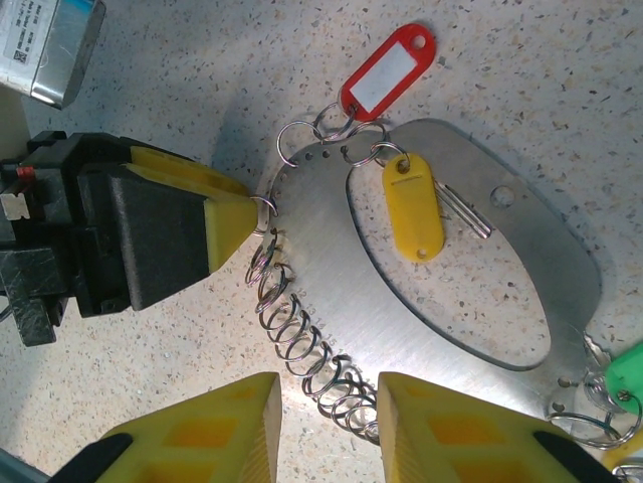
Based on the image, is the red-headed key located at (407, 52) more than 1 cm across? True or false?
true

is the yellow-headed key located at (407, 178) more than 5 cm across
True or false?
false

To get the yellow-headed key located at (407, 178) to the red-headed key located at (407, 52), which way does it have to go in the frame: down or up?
up

